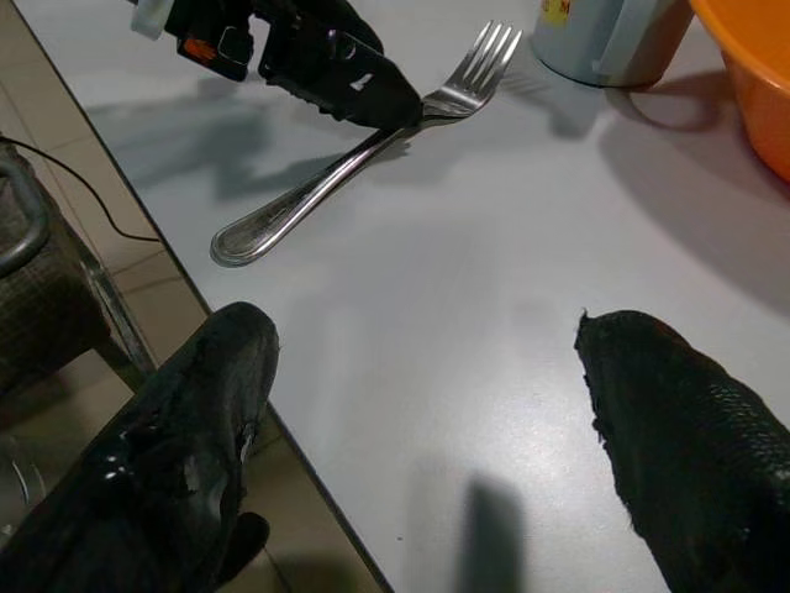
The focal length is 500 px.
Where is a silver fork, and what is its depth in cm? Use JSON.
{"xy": [248, 237], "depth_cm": 19.6}
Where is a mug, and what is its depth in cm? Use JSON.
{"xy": [596, 42], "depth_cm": 23.5}
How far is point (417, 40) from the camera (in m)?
0.274
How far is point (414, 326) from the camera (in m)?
0.175
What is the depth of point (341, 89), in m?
0.194
